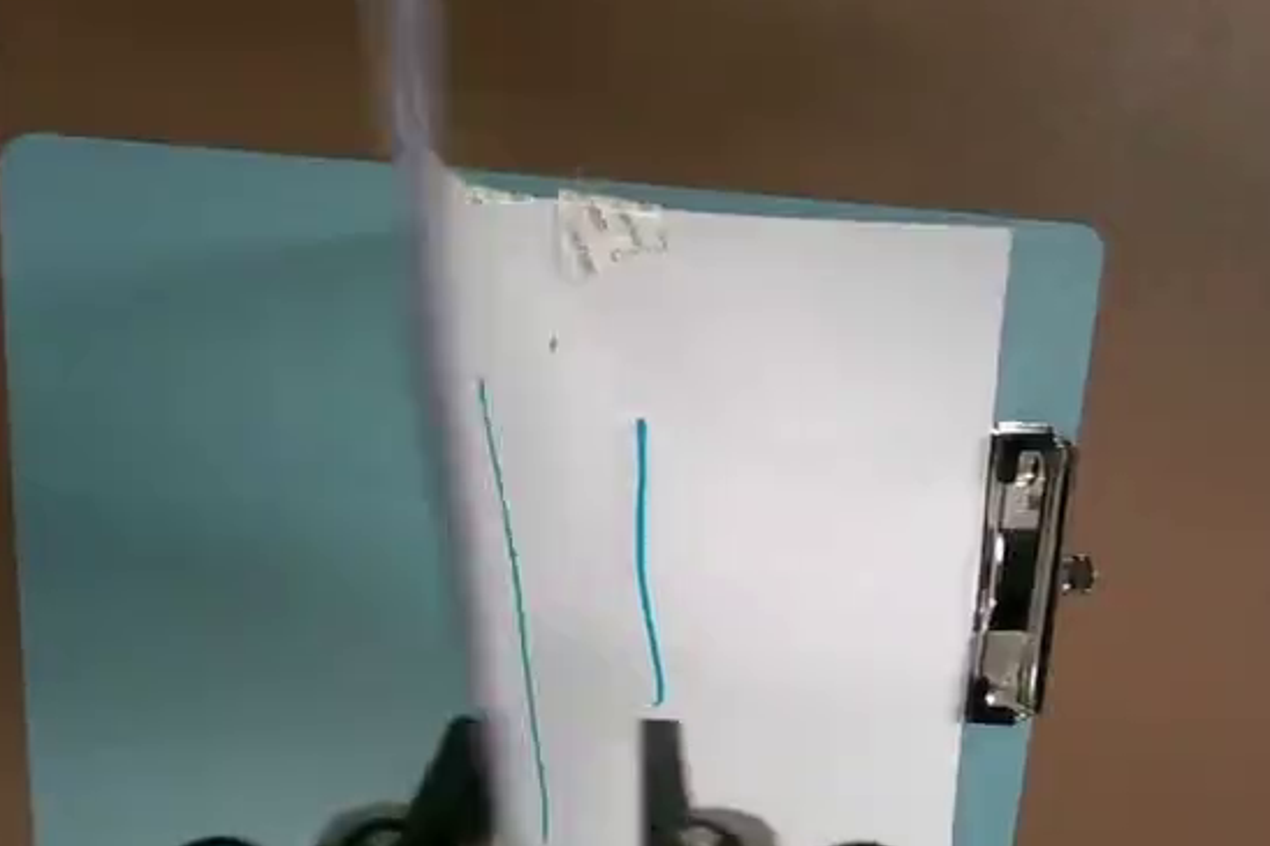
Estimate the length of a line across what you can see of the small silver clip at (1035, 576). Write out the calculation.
Real size ≈ 9.7 cm
Endpoints: (1022, 719), (1049, 426)
Apparent size = sqrt((1049 - 1022)^2 + (719 - 426)^2) = 294 px
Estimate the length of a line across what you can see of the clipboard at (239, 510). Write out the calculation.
Real size ≈ 10.2 cm
Endpoints: (17, 524), (404, 501)
Apparent size = sqrt((404 - 17)^2 + (524 - 501)^2) = 388 px
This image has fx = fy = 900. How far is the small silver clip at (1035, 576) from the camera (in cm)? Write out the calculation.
Depth = focal length * real size / apparent size = 900 * 9.7 / 294 = 29.7 cm
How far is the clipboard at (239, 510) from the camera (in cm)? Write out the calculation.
Depth = focal length * real size / apparent size = 900 * 10.2 / 388 = 23.7 cm
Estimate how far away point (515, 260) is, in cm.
24.2
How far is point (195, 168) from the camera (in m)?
0.230
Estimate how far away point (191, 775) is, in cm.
25.9
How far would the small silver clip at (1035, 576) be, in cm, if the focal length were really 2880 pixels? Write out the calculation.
Depth = focal length * real size / apparent size = 2880 * 9.7 / 294 = 95.0 cm
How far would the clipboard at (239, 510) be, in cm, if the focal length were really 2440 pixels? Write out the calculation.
Depth = focal length * real size / apparent size = 2440 * 10.2 / 388 = 64.1 cm
